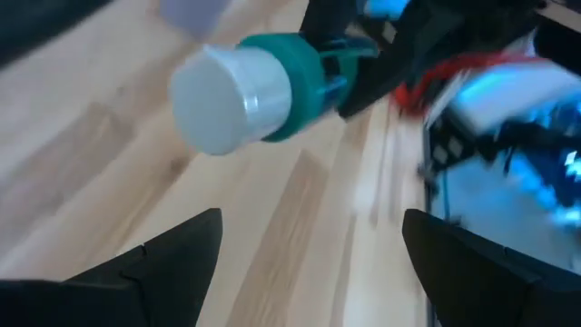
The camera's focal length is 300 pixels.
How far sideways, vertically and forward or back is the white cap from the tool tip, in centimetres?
Left: 2.7 centimeters, up: 4.6 centimeters, back: 1.5 centimeters.
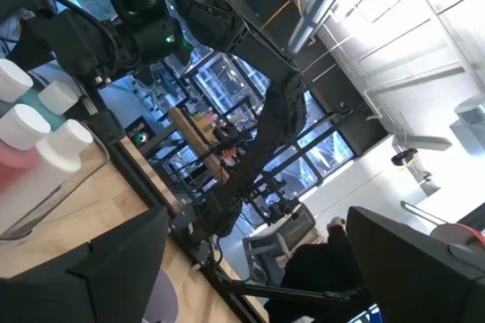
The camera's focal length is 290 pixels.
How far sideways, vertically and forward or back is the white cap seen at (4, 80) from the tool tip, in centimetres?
Left: 19.1 centimeters, up: 4.1 centimeters, forward: 13.5 centimeters.
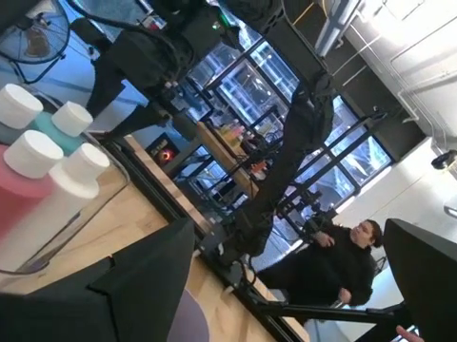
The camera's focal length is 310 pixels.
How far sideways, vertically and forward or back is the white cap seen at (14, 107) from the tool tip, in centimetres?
Left: 19.8 centimeters, up: 2.4 centimeters, forward: 13.3 centimeters.
